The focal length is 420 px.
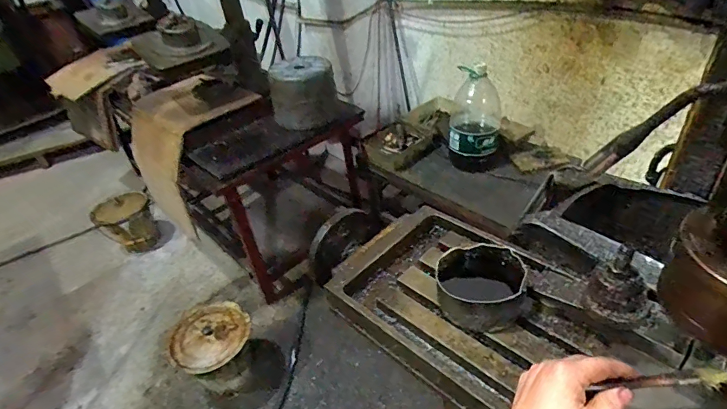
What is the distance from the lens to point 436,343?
0.537m

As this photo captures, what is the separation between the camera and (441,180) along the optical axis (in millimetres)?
1582

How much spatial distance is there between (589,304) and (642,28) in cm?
122.6

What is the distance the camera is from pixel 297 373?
149.9 cm

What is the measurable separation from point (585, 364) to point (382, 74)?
201.0cm

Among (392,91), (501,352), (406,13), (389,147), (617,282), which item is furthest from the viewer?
(392,91)

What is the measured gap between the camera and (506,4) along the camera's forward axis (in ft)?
5.149

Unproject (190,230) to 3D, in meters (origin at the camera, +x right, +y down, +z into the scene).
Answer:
(-0.877, 0.133, 2.122)

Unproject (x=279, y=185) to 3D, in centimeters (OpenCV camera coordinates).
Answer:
(-54.9, -12.2, 273.0)

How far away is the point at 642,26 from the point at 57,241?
279.0cm

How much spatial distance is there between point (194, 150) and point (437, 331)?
1.385 metres

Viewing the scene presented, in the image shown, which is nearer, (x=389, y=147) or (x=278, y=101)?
(x=278, y=101)

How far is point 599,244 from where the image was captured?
23.21 inches

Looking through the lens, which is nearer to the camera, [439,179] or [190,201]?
[439,179]

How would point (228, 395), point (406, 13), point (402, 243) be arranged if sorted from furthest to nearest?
point (406, 13) → point (228, 395) → point (402, 243)

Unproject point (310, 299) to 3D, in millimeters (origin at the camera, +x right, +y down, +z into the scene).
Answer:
(-226, 402, 1773)

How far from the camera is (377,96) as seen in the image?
88.24 inches

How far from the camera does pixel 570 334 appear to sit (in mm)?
510

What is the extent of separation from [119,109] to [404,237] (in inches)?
75.12

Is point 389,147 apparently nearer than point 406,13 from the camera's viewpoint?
Yes

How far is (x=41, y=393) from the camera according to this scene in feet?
5.073

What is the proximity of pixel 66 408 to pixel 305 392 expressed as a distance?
0.854 metres

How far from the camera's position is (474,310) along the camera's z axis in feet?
1.664
